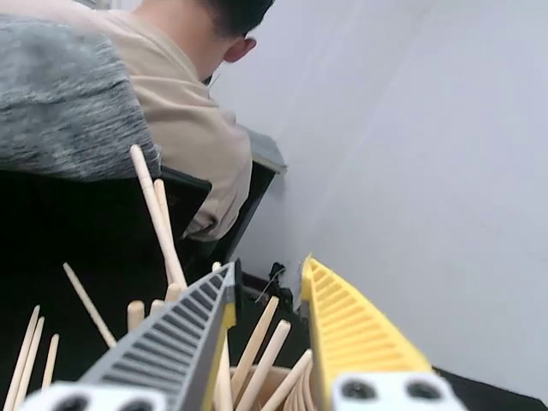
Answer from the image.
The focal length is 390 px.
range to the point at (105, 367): 82 millimeters
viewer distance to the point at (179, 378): 82 millimeters
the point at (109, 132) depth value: 346 millimeters
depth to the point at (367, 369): 85 millimeters
